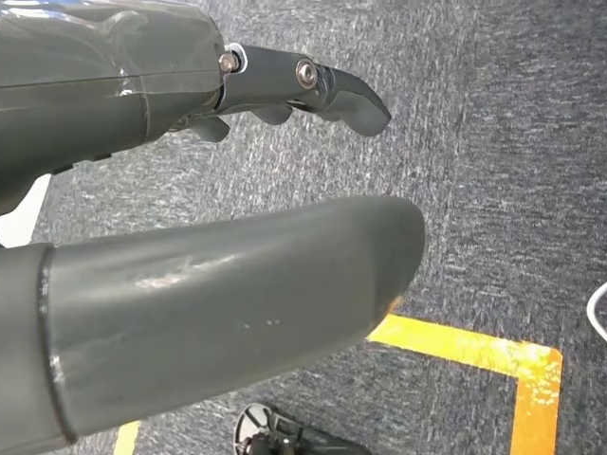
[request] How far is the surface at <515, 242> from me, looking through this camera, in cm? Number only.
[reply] 60.7
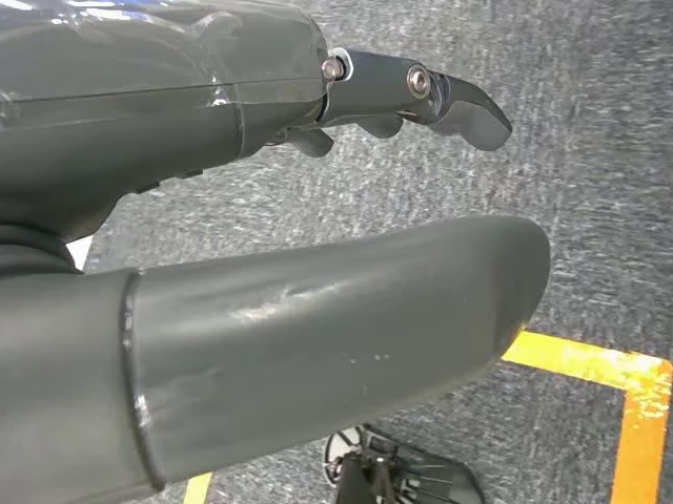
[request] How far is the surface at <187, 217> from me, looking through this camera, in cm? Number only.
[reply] 95.5
